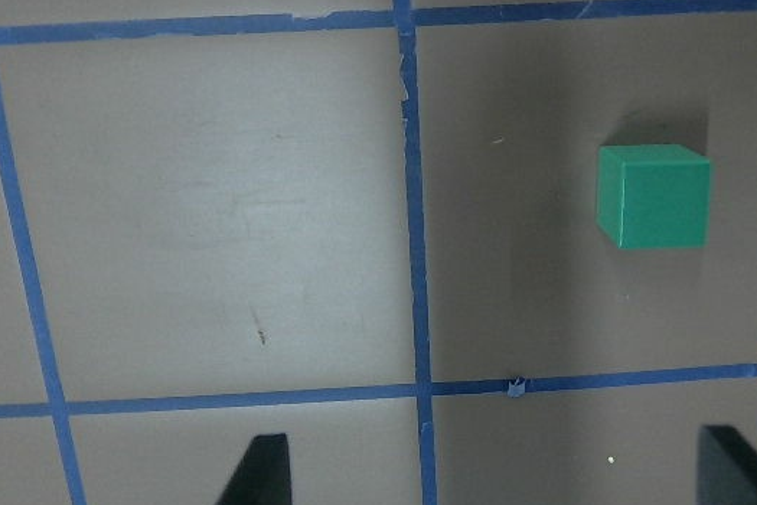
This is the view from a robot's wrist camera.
**Question:** My fingers vs the green block: how far apart, left to right?
A. left 108 millimeters
B. right 108 millimeters
**Answer:** B

**Question:** At what distance from the camera does the green block appear?
A. 178 millimeters
B. 371 millimeters
C. 775 millimeters
**Answer:** B

**Question:** For pointing straight at the green block, is the needed shift up or down in the camera frame?
A. up
B. down
**Answer:** A

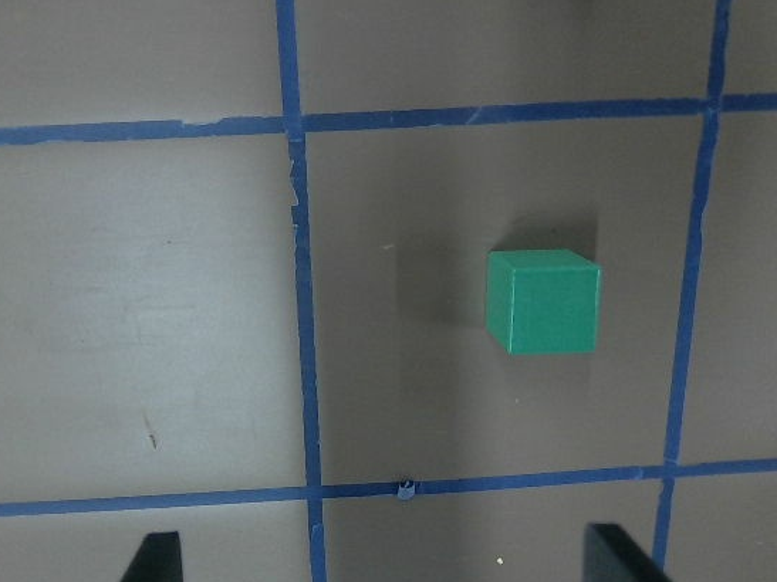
**Question:** My fingers vs the green block: how far apart, left to right?
A. left 108 millimeters
B. right 108 millimeters
**Answer:** B

**Question:** At what distance from the camera does the green block appear?
A. 367 millimeters
B. 169 millimeters
C. 78 millimeters
D. 796 millimeters
**Answer:** A

**Question:** For pointing straight at the green block, is the needed shift up or down in the camera frame?
A. down
B. up
**Answer:** B

